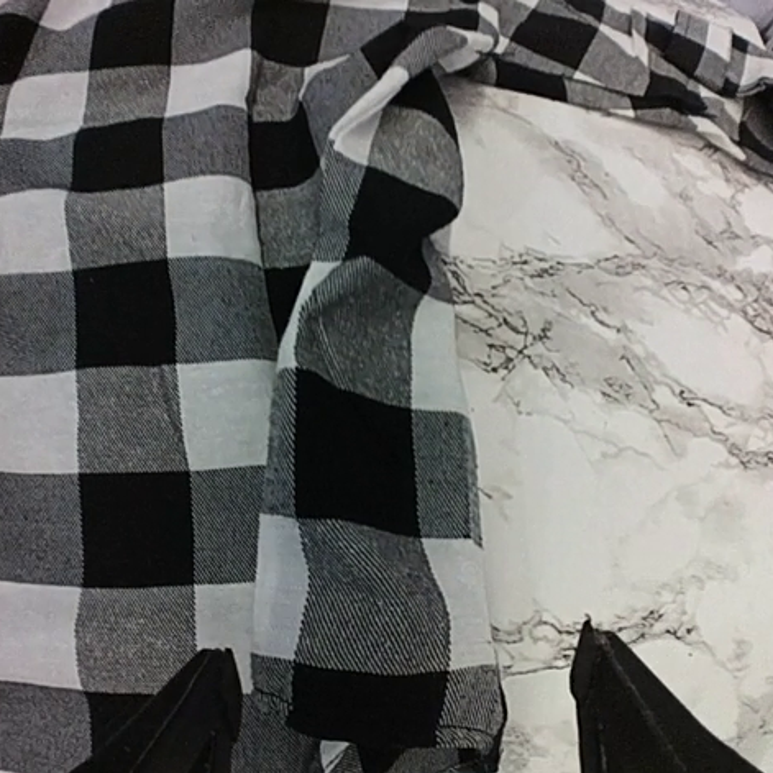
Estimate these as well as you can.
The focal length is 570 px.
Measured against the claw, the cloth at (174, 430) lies left.
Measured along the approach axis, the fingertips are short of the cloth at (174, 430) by 4.0 inches.
